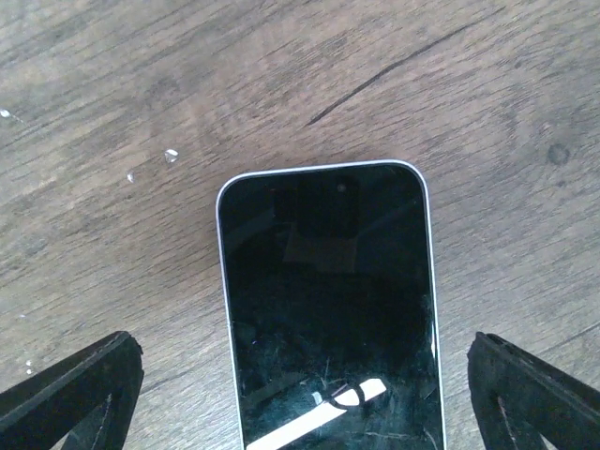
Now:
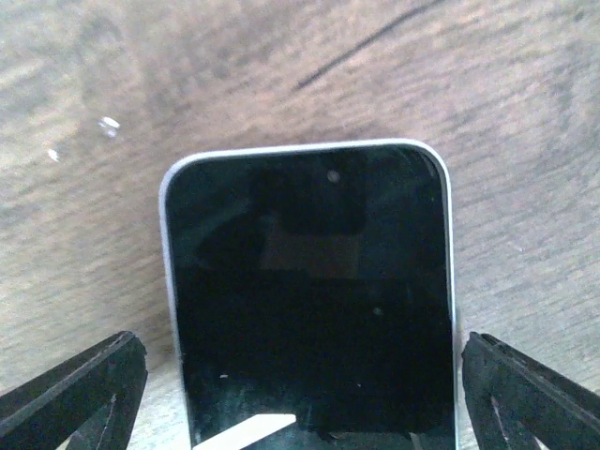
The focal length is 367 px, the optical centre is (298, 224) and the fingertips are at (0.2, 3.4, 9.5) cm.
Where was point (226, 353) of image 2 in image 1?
[263, 322]
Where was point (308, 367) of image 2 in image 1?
[324, 331]
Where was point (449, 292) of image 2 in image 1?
[430, 274]
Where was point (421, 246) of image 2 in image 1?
[406, 240]
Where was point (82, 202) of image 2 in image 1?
[150, 212]
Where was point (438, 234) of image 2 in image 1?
[419, 231]
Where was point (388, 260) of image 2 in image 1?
[380, 254]
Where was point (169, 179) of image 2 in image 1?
[222, 192]
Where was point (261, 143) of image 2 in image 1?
[284, 165]
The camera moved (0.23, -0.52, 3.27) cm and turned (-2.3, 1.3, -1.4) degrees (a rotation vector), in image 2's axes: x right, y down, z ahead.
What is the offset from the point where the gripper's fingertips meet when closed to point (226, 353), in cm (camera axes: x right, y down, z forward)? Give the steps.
In image 1: (263, 322)
Lens distortion: small
Corrected for the turn = (263, 322) rotated by (2.3, -1.3, 1.4) degrees = (253, 306)
Disparity in y = 306 - 353 = -47 px
Pixels from centre = 306 - 224 = 82 px
Depth = (focal length * move down - pixels from centre * move ahead) / disparity = (367 * (-0.52) - 82 * 3.27) / (-47) = (-190.84 - 268.14) / (-47) = -458.98 / (-47) = 9.8 cm
Right of the camera = (x - centre x) * depth / focal length = (226 - 298) * 9.8 / 367 = -1.9 cm
Down from the camera = (y - centre y) * depth / focal length = (353 - 224) * 9.8 / 367 = 3.4 cm
Offset = (right, down, depth) - fingertips = (-1.9, 3.4, 9.8) - (0.2, 3.4, 9.5) = (-2.1, 0.0, 0.3) cm
Would the fingertips close on that exact spot? maybe
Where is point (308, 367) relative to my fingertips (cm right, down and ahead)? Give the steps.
In image 1: (324, 331)
Lens distortion: small
Corrected for the turn = (324, 331) rotated by (2.3, -1.3, 1.4) degrees = (313, 316)
Disparity in y = 316 - 367 = -51 px
Pixels from centre = 316 - 224 = 92 px
Depth = (focal length * move down - pixels from centre * move ahead) / disparity = (367 * (-0.52) - 92 * 3.27) / (-51) = (-190.84 - 300.84) / (-51) = -491.68 / (-51) = 9.6 cm
Right of the camera = (x - centre x) * depth / focal length = (308 - 298) * 9.6 / 367 = 0.3 cm
Down from the camera = (y - centre y) * depth / focal length = (367 - 224) * 9.6 / 367 = 3.7 cm
Offset = (right, down, depth) - fingertips = (0.3, 3.7, 9.6) - (0.2, 3.4, 9.5) = (0.1, 0.3, 0.1) cm
Would the fingertips close on that exact spot? yes
